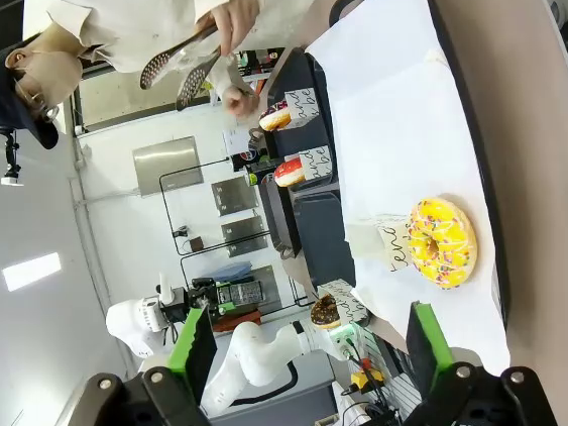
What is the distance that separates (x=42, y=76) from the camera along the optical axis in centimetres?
56.6

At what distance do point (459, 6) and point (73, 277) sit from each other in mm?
4387

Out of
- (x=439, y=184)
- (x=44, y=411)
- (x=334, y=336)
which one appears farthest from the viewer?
(x=44, y=411)

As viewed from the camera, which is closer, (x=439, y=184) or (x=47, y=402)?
(x=439, y=184)

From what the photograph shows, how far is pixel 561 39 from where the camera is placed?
7.14 inches

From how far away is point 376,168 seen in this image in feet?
1.472

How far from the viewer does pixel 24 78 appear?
547mm

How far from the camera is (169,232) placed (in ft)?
14.855

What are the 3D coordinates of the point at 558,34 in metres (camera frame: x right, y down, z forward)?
(0.190, -0.127, 0.181)

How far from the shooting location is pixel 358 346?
1.200 m

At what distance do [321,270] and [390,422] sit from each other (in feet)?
2.159

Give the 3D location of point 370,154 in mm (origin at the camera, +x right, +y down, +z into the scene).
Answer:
(111, -75, 455)

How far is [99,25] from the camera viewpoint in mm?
558

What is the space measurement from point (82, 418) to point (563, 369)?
349 millimetres

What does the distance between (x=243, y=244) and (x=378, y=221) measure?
434.2cm

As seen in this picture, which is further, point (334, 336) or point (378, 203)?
point (334, 336)

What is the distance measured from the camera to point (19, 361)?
240.0 centimetres

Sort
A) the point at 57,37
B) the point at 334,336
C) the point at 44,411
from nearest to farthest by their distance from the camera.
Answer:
1. the point at 57,37
2. the point at 334,336
3. the point at 44,411

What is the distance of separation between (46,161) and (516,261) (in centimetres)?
450.7

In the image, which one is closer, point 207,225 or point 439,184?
point 439,184

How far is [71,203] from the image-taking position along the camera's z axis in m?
3.990

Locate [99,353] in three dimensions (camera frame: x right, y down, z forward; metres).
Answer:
(-2.214, 1.658, 3.744)

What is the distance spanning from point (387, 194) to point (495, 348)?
22.2cm
